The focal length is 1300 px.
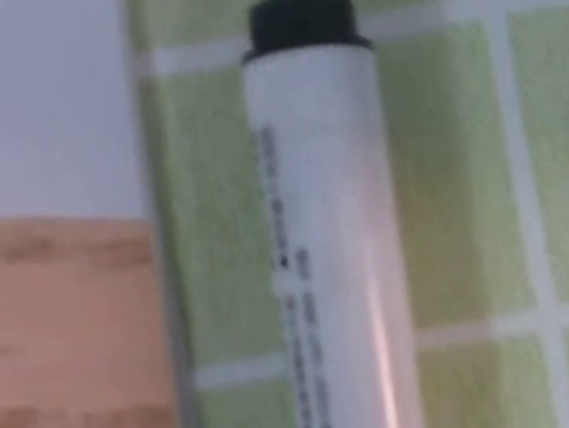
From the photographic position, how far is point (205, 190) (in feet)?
0.552

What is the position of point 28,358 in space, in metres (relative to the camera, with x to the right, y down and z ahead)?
(-0.032, 0.018, 0.166)

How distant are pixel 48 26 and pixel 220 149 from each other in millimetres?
26

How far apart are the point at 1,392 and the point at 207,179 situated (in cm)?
3.7

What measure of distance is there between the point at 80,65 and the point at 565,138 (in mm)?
62

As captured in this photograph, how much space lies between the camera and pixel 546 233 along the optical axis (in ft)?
0.542

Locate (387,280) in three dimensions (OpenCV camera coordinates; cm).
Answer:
(1.2, 0.8, 15.2)

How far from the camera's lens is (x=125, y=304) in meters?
0.166

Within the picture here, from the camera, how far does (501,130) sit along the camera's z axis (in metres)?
0.167

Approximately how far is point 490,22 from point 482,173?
0.019 metres

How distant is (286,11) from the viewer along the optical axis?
0.515ft

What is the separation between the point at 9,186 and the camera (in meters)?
0.169

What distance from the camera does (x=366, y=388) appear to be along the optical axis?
0.149 metres

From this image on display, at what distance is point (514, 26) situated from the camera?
169 mm

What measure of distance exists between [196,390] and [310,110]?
1.54 inches

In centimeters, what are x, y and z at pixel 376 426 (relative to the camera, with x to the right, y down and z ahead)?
(1.1, 2.5, 14.9)

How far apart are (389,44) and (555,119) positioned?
23mm

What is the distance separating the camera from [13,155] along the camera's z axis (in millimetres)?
169
